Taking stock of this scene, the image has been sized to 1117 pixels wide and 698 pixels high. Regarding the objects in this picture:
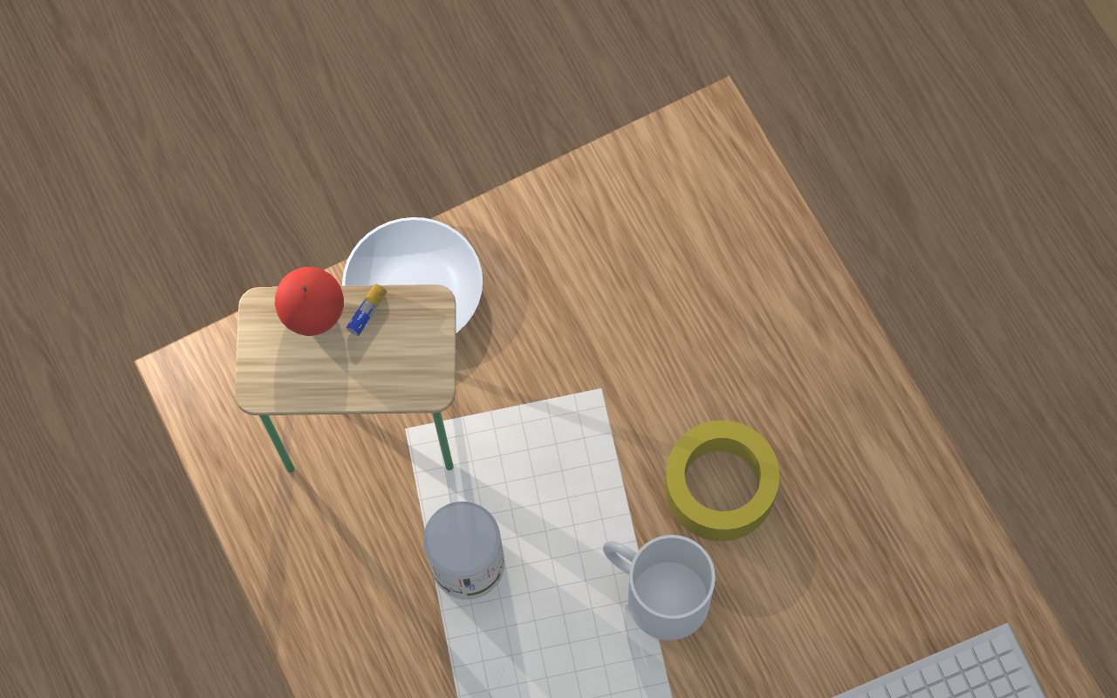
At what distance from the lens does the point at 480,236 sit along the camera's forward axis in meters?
2.264

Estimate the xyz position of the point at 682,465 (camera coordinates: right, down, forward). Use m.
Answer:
(0.124, 0.116, 2.128)

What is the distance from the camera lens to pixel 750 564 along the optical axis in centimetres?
214.3

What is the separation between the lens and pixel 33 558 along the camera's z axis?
3126 millimetres

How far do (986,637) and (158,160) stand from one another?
1.715m

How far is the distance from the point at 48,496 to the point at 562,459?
4.064ft

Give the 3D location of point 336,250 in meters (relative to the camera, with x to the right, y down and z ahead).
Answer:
(-0.341, -0.151, 3.276)

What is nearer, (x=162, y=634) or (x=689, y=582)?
(x=689, y=582)

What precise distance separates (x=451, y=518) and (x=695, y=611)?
0.816 ft

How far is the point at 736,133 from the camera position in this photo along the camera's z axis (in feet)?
7.539

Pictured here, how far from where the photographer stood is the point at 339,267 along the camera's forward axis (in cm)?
225.6

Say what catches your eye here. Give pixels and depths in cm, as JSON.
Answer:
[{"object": "mug", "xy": [667, 585], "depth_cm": 213.3}, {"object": "battery", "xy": [366, 310], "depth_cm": 197.8}]

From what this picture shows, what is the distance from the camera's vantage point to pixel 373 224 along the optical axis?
3.289m

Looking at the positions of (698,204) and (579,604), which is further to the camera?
(698,204)

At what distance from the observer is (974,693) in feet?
6.824

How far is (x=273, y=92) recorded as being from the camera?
11.044ft

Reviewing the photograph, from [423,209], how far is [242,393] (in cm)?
135.4

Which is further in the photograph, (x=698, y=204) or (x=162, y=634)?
(x=162, y=634)
